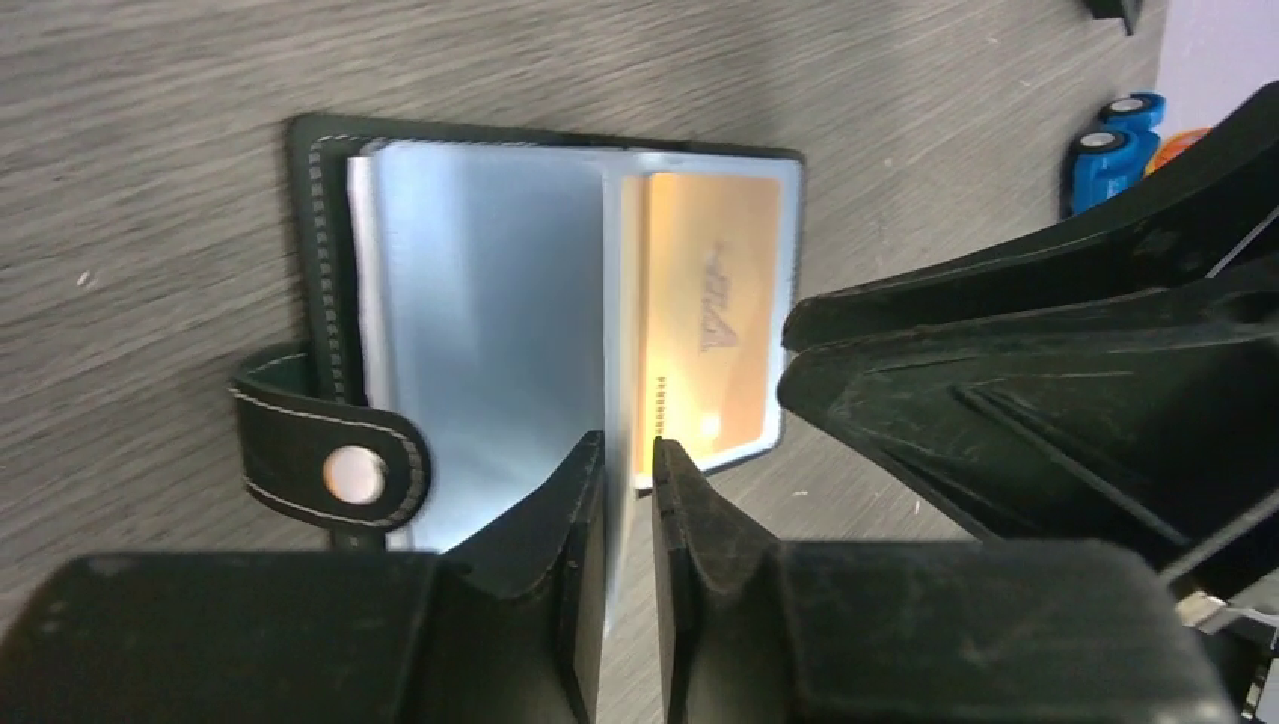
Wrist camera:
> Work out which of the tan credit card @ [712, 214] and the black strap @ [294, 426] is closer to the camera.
black strap
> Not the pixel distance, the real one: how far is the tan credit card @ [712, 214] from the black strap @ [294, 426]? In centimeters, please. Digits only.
12
